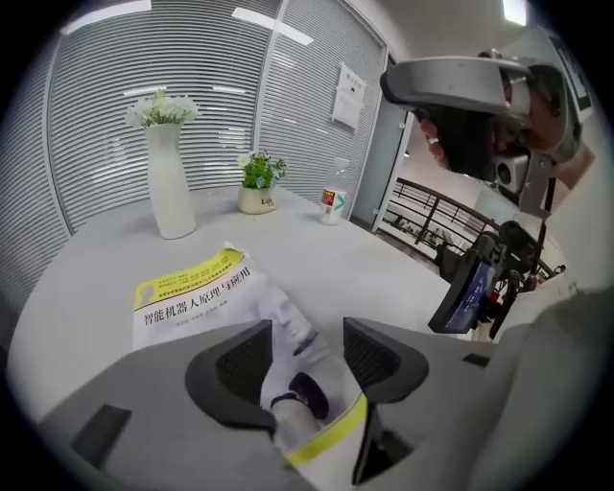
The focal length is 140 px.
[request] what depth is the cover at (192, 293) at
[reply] 0.154 metres
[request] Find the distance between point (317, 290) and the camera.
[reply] 0.214 metres
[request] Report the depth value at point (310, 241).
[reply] 0.334 metres
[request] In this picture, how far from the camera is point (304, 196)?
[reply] 1.117 metres
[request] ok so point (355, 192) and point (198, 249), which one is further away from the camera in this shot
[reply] point (355, 192)
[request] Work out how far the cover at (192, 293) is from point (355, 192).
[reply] 1.663 metres
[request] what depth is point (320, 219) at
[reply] 0.435 metres
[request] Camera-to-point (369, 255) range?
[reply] 0.318 metres
